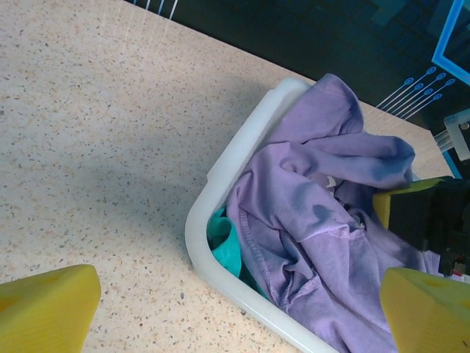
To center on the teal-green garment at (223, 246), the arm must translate left.
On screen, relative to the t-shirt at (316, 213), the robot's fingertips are lower.
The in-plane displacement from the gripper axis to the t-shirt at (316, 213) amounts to 7 cm right and 7 cm down.
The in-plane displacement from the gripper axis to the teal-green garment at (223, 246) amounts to 1 cm left and 7 cm down.
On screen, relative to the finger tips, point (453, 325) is lower.
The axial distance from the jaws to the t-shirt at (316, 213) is 14 cm.
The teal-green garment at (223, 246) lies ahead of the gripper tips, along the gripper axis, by 10 cm.
